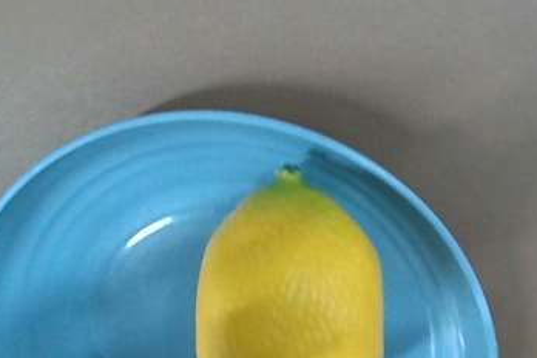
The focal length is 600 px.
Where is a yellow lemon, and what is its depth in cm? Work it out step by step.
Location: (292, 315)
Endpoints: (196, 310), (383, 310)
Apparent span = 383 - 196 = 187 px
Actual span: about 5.9 cm
Depth = focal length * actual span / apparent span = 600 * 5.9 / 187 = 18.9 cm
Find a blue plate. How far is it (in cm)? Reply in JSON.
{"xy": [40, 275], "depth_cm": 22.8}
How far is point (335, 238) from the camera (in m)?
0.186
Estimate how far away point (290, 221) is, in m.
0.186
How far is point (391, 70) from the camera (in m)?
0.210
